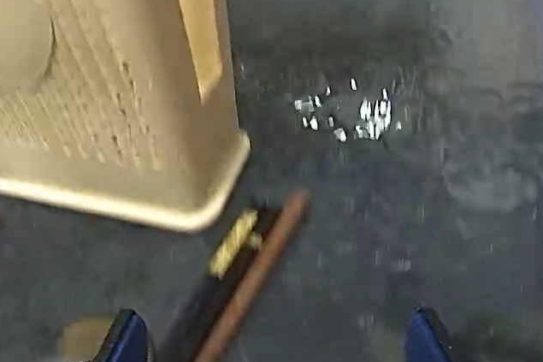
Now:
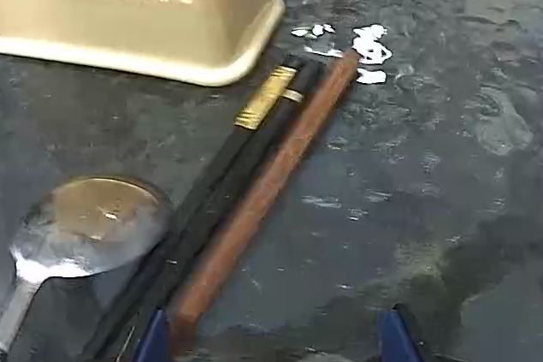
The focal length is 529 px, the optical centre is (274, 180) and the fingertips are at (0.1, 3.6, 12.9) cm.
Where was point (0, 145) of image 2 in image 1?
[11, 285]
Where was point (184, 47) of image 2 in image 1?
[161, 198]
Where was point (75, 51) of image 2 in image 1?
[69, 197]
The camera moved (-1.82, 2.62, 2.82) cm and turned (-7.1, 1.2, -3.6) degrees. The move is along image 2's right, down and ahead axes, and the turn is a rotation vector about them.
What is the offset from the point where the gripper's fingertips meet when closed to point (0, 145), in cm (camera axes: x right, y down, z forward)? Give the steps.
Match in image 1: (11, 285)
Lens distortion: too large to triangulate
Estimated depth ≈ 18.2 cm
Right of the camera ≈ -10.4 cm
Down from the camera ≈ -1.3 cm
Offset = (right, down, depth) − fingertips = (-10.4, -1.3, 18.2) − (0.1, 3.6, 12.9) = (-10.5, -4.9, 5.3) cm
Between the fingers? no
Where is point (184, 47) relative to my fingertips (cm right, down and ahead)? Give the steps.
Match in image 1: (161, 198)
Lens distortion: small
Without the rotation = (161, 198) rotated by (7.1, -1.2, 3.6) degrees = (150, 125)
Disparity in y = 125 − 47 = 78 px
Pixels from centre = 125 − 180 = -55 px
Depth = (focal length × move down − pixels from centre × move ahead) / disparity = (529 × 2.62 − (-55) × 2.82) / 78 = (1385.98 − (-155.1)) / 78 = 1541.08 / 78 = 19.8 cm
Right of the camera ≈ -3.5 cm
Down from the camera ≈ -5.1 cm
Offset = (right, down, depth) − fingertips = (-3.5, -5.1, 19.8) − (0.1, 3.6, 12.9) = (-3.6, -8.7, 6.9) cm
Between the fingers? no
